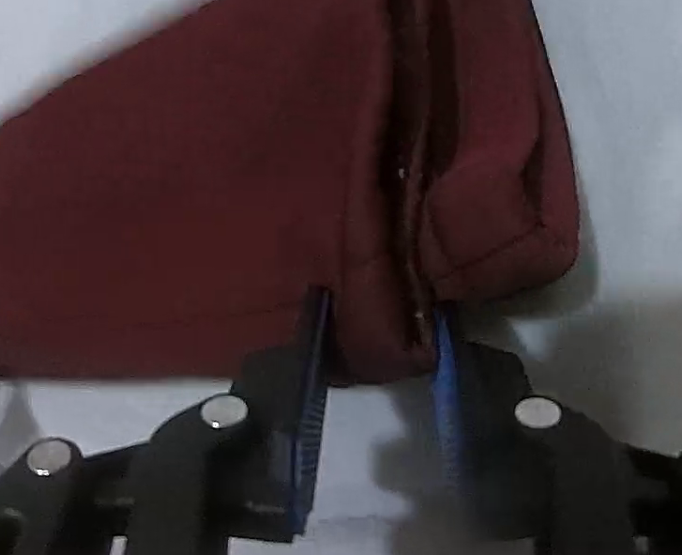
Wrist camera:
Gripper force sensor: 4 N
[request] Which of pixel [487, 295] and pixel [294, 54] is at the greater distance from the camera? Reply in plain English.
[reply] Of the two, pixel [487, 295] and pixel [294, 54], the farther is pixel [294, 54].
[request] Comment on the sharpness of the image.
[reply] The image is somewhat soft and grainy, with some blurry edges.
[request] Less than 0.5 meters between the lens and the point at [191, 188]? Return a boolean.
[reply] True
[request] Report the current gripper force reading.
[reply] 4 N
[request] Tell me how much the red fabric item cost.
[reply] I can't tell its price from a photo.
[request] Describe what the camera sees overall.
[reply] A dark red piece of fabric with folds and stitched seams lies on a pale, whitish surface. A black two-jaw gripper with blue on its inner fingers reaches in from the bottom, with its fingertips on either side of a fold in the fabric.
